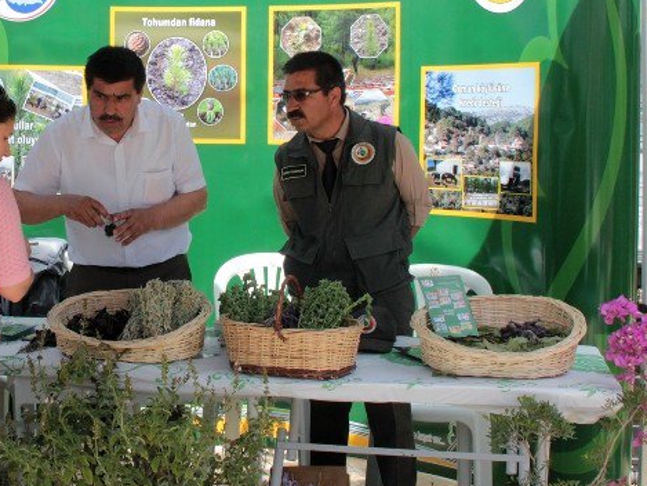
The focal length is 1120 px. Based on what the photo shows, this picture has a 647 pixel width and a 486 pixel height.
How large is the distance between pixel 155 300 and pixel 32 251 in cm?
207

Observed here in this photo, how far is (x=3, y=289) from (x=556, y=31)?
115 inches

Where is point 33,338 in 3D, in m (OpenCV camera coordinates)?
(-1.06, 0.35, 4.06)

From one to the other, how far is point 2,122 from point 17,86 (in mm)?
2594

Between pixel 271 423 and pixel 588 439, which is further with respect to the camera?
pixel 588 439

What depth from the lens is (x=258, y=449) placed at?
358 cm

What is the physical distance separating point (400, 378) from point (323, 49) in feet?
8.40

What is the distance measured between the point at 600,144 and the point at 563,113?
243 millimetres

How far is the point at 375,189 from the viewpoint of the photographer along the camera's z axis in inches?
167

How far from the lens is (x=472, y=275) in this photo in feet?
17.5

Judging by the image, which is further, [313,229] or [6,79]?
[6,79]

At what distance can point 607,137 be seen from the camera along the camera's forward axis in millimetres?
4970

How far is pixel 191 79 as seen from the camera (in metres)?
5.85

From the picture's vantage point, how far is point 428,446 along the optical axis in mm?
5729

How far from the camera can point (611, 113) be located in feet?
16.3

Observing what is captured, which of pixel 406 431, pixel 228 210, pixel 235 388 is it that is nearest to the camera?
pixel 235 388

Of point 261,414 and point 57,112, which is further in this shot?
point 57,112

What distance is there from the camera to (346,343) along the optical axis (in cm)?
357

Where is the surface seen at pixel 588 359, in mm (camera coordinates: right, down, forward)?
(913, 403, 4000)

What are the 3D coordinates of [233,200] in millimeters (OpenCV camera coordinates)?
(-474, -222, 5907)

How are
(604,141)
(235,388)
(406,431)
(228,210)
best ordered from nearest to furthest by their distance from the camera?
(235,388), (406,431), (604,141), (228,210)

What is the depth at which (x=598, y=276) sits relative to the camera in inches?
197

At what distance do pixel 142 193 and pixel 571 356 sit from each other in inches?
69.5
